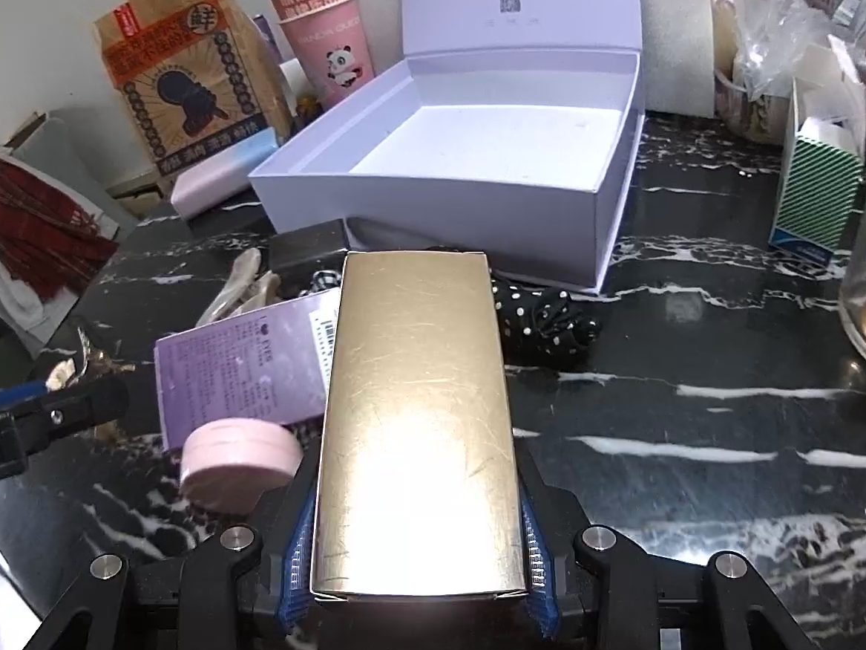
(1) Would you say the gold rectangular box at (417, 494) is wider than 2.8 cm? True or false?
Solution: True
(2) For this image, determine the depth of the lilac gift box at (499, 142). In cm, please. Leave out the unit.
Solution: 33.2
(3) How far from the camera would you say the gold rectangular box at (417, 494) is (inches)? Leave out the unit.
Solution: 3.6
